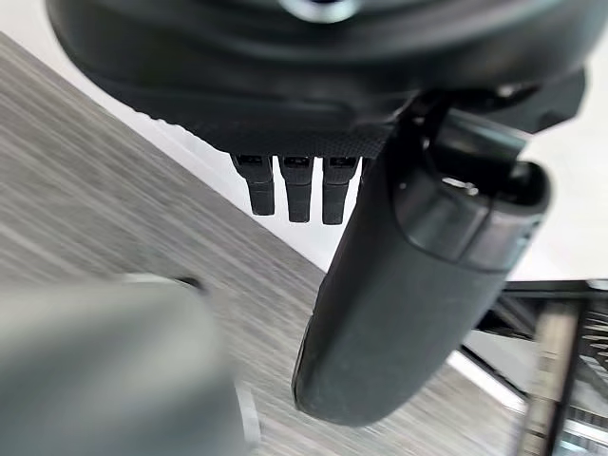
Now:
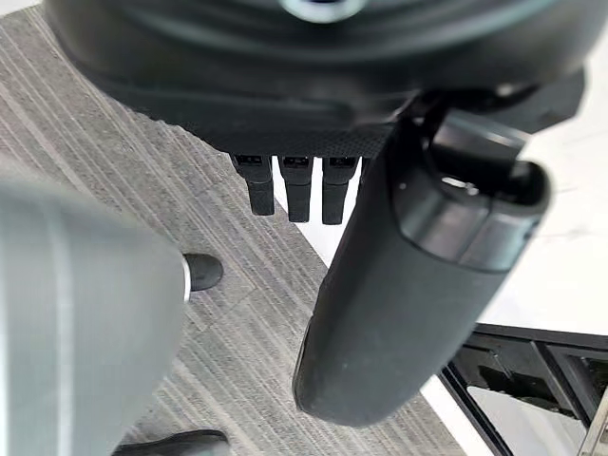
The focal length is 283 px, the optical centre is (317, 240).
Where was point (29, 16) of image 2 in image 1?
out of view
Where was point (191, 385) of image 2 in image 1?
hidden
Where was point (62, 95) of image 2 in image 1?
out of view
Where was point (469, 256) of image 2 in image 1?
on the gripper
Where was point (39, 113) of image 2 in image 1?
out of view
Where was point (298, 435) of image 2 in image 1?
hidden
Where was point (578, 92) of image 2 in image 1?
on the gripper
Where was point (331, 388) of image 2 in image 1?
on the gripper
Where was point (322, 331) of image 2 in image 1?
on the gripper
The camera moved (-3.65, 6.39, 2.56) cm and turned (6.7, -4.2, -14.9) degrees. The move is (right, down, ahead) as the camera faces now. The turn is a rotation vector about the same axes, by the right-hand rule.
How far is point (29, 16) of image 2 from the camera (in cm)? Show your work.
Match in image 1: out of view, so can't triangulate
Estimated depth: about 47.8 cm
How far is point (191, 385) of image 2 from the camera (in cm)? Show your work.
Match in image 1: hidden, so can't triangulate
Estimated depth: about 49.8 cm
